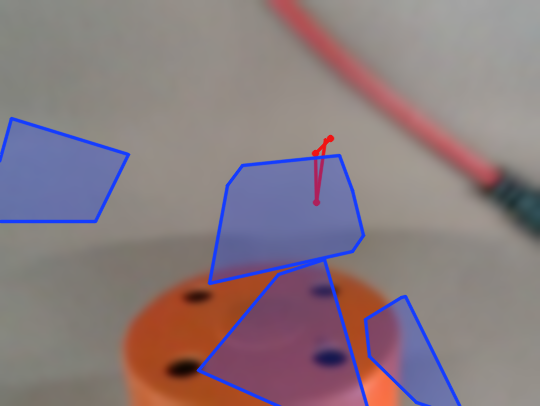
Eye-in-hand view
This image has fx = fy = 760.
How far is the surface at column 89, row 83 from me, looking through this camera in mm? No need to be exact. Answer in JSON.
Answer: {"estimate_mm": 160}
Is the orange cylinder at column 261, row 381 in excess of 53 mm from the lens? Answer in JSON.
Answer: {"estimate": true}
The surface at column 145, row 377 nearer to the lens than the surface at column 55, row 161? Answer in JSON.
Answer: {"estimate": true}
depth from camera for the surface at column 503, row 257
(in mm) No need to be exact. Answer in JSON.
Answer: {"estimate_mm": 172}
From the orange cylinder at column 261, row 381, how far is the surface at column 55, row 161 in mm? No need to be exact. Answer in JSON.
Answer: {"estimate_mm": 77}
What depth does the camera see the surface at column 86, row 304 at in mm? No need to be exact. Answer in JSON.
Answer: {"estimate_mm": 178}
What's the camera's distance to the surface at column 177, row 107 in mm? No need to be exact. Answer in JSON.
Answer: {"estimate_mm": 161}
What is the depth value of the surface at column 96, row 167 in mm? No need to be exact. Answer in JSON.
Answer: {"estimate_mm": 166}
